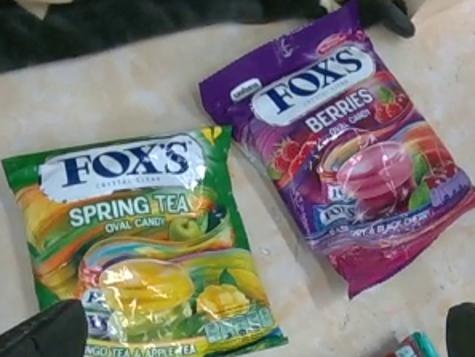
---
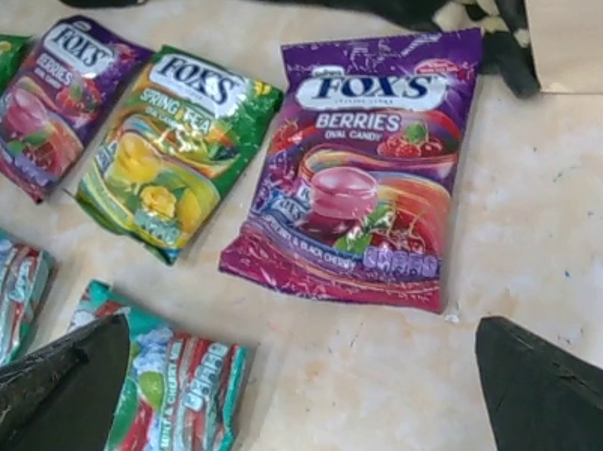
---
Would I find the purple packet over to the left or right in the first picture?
Right.
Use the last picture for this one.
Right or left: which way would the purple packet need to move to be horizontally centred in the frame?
Right.
